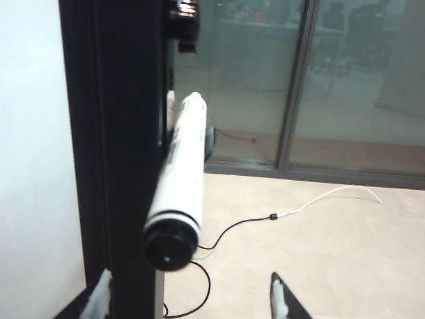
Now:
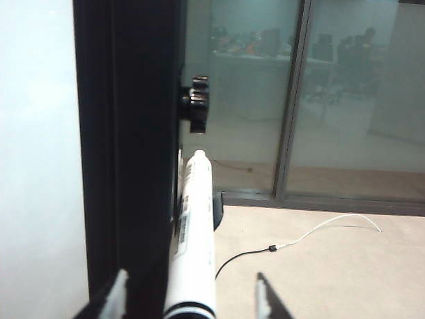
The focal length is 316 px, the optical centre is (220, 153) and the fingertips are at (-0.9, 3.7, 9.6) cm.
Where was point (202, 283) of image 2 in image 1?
[187, 196]
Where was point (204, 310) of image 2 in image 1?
[187, 219]
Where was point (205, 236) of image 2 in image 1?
[194, 161]
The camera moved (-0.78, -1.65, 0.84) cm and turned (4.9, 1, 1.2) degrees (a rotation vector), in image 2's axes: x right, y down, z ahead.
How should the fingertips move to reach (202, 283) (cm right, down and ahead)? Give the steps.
In image 1: (187, 196)
Lens distortion: small
Corrected for the turn = (187, 196) rotated by (-4.9, -1, -1.2) degrees = (182, 225)
Shift in y = 225 - 283 = -58 px
Pixels from centre = 225 - 153 = 72 px
Depth = (focal length * move down - pixels from centre * move ahead) / shift = (316 * (-1.65) - 72 * 0.84) / (-58) = (-521.4 - 60.48) / (-58) = -581.88 / (-58) = 10.0 cm
Right of the camera = (x - centre x) * depth / focal length = (202 - 220) * 10.0 / 316 = -0.6 cm
Down from the camera = (y - centre y) * depth / focal length = (283 - 153) * 10.0 / 316 = 4.1 cm
From the fingertips = (right, down, depth) - fingertips = (-0.6, 4.1, 10.0) - (-0.9, 3.7, 9.6) = (0.3, 0.4, 0.4) cm
Between the fingers? yes
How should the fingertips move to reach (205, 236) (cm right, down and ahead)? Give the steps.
In image 1: (194, 161)
Lens distortion: small
Corrected for the turn = (194, 161) rotated by (-4.9, -1, -1.2) degrees = (189, 189)
Shift in y = 189 - 236 = -47 px
Pixels from centre = 189 - 153 = 36 px
Depth = (focal length * move down - pixels from centre * move ahead) / shift = (316 * (-1.65) - 36 * 0.84) / (-47) = (-521.4 - 30.24) / (-47) = -551.64 / (-47) = 11.7 cm
Right of the camera = (x - centre x) * depth / focal length = (205 - 220) * 11.7 / 316 = -0.6 cm
Down from the camera = (y - centre y) * depth / focal length = (236 - 153) * 11.7 / 316 = 3.1 cm
From the fingertips = (right, down, depth) - fingertips = (-0.6, 3.1, 11.7) - (-0.9, 3.7, 9.6) = (0.3, -0.6, 2.1) cm
Between the fingers? no
